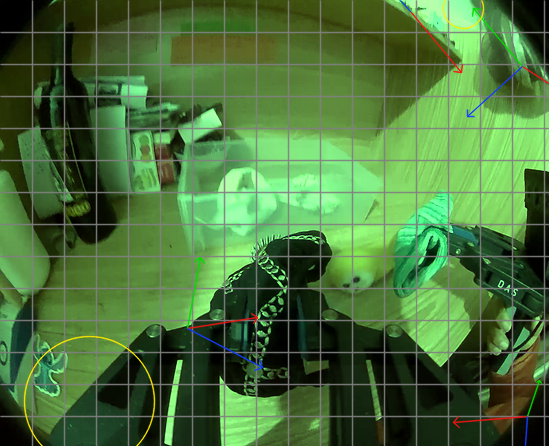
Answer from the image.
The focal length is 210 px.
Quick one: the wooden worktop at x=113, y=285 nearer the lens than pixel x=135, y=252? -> Yes.
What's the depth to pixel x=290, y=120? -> 0.432 m.
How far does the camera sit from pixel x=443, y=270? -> 0.240 m.
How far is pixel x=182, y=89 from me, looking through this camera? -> 0.317 m.
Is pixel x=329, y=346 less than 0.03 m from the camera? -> No.
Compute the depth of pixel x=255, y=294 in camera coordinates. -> 0.088 m.
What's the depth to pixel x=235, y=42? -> 0.286 m.
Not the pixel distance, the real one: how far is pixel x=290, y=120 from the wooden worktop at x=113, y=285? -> 0.446 m.
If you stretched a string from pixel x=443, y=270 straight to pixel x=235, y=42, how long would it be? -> 0.534 m.
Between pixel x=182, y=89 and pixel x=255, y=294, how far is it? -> 0.401 m.
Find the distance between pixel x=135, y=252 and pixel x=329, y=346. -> 0.243 m.
